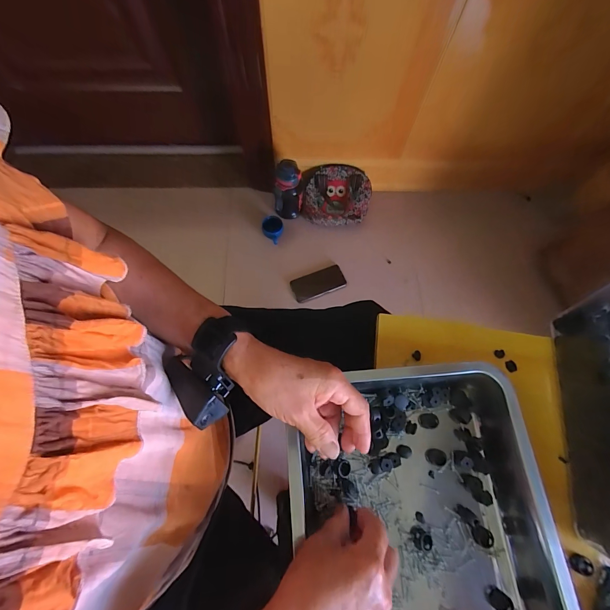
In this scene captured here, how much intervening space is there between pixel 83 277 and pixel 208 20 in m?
1.032

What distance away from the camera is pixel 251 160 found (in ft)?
3.679

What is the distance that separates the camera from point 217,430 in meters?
0.349

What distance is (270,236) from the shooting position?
980 millimetres

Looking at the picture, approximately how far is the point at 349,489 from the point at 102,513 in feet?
0.740

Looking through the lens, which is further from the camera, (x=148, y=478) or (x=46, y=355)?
(x=148, y=478)

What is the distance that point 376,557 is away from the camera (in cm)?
24.4

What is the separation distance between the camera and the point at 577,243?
0.912 metres

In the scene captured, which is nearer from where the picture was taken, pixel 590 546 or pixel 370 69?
pixel 590 546

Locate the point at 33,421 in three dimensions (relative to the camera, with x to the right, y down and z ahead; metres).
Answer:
(-0.156, 0.067, 0.180)

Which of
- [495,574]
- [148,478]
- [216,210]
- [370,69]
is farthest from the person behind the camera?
[216,210]

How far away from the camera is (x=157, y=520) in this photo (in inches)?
10.29

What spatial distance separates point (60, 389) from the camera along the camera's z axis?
7.49 inches

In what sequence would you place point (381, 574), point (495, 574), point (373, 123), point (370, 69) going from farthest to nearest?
point (373, 123) → point (370, 69) → point (495, 574) → point (381, 574)

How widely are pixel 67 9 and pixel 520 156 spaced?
1.267 metres

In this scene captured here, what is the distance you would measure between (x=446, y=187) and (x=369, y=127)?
1.175 feet

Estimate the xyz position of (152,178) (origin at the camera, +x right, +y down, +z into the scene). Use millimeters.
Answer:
(-581, -482, 1198)

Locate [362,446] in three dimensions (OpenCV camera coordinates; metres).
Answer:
(0.052, 0.127, 0.283)

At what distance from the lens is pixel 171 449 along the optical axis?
28.6cm

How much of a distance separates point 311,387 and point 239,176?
3.557ft

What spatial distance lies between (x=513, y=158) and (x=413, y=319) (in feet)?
2.896

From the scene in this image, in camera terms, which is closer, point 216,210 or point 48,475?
point 48,475

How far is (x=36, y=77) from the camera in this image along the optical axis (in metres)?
0.893
